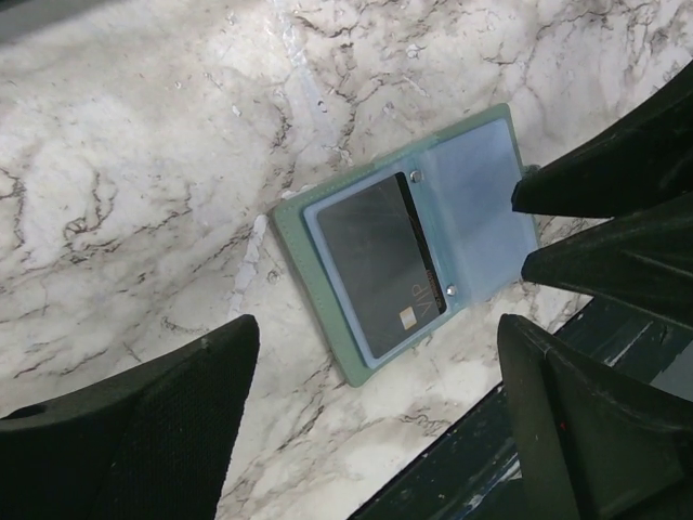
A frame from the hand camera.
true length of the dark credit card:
0.083 meters
